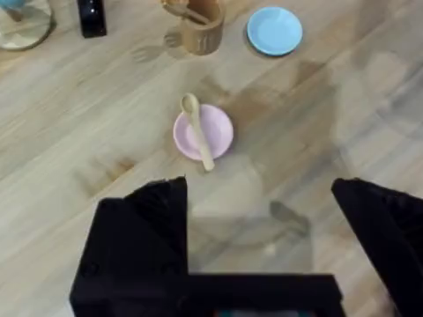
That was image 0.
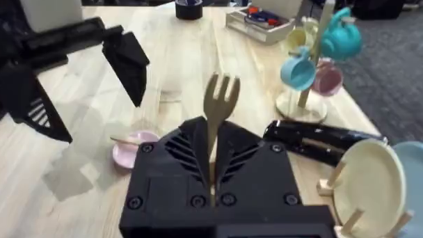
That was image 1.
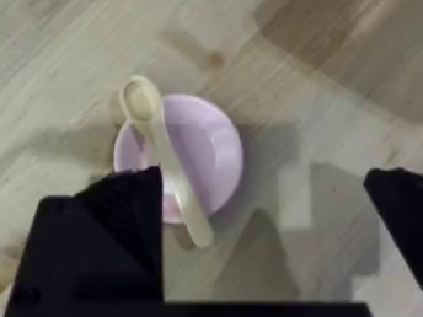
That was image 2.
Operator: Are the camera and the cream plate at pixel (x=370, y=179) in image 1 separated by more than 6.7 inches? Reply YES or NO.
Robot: YES
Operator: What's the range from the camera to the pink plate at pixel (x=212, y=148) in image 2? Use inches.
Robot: 11.2 inches
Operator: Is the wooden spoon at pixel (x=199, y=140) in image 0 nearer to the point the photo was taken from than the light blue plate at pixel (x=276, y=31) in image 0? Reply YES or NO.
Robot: YES
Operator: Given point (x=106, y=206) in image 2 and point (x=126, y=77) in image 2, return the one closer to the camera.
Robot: point (x=106, y=206) in image 2
